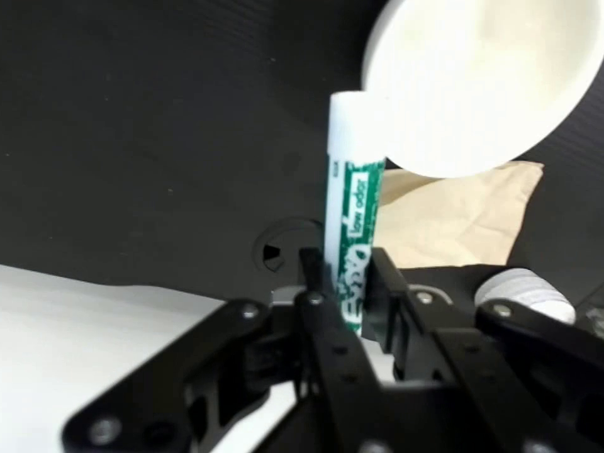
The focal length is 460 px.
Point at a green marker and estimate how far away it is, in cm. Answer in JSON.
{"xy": [354, 207], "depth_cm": 14.0}
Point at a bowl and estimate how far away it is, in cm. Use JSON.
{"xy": [480, 94], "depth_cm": 30.6}
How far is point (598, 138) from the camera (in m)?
0.372
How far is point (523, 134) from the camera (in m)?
0.282
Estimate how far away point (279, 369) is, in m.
0.123
